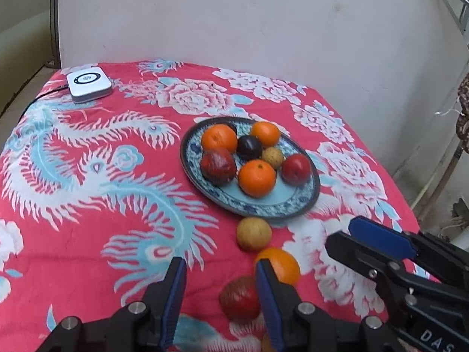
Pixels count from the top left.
(1) Which one is farther, camera-wise: the dark red fruit at 240,305 or the blue patterned plate at 285,201?
Solution: The blue patterned plate
(2) Which one is farther, camera-wise: the orange at 256,178 or the tan fruit at 254,233?
Solution: The orange
(3) I'm curious how wide the orange at 256,178 is. (Unit: centimetres) Round it. Don't use digits.
Solution: Three centimetres
